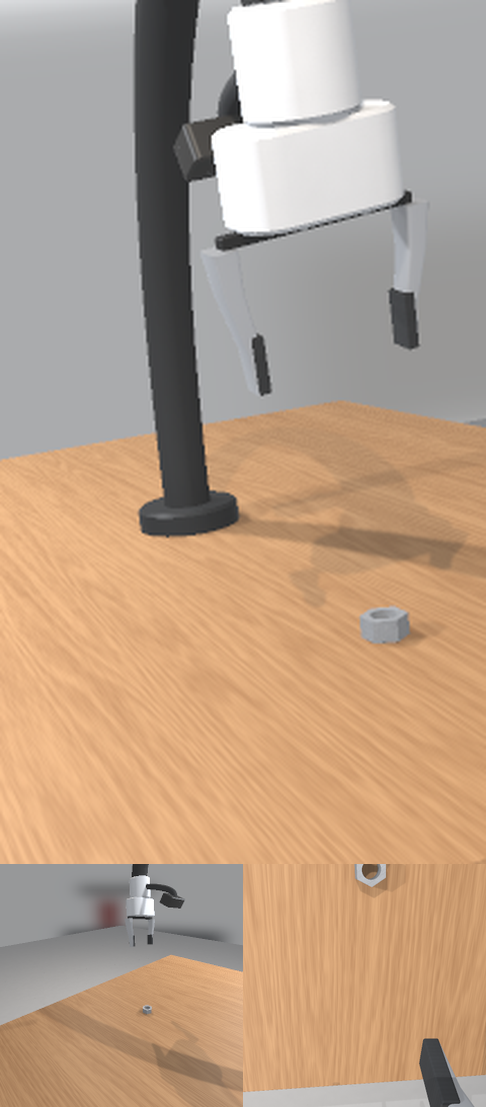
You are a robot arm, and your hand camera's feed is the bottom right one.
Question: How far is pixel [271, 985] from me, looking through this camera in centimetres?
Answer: 29.9 cm

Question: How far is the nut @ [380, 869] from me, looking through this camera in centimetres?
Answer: 26.3 cm

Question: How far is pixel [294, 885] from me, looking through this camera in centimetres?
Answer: 26.6 cm

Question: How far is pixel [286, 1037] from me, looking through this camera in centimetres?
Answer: 32.6 cm

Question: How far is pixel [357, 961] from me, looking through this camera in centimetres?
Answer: 30.5 cm

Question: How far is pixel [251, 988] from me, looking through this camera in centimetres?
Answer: 29.7 cm

